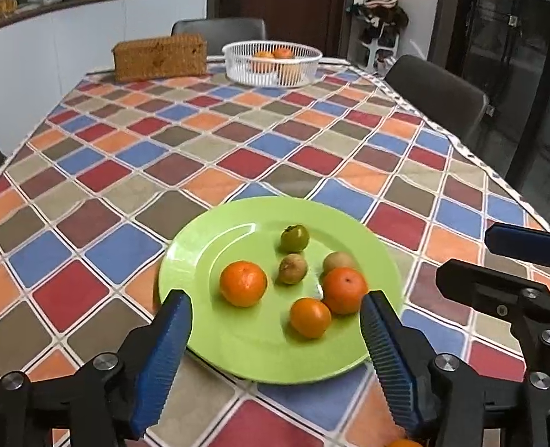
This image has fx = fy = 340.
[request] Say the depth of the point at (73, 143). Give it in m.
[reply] About 0.52 meters.
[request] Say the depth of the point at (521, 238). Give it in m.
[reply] About 0.15 meters.
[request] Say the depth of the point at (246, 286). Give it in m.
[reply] About 0.27 meters.
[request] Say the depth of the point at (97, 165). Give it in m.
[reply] About 0.46 meters.
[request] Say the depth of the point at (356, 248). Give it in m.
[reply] About 0.34 meters.
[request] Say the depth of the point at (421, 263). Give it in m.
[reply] About 0.35 meters.
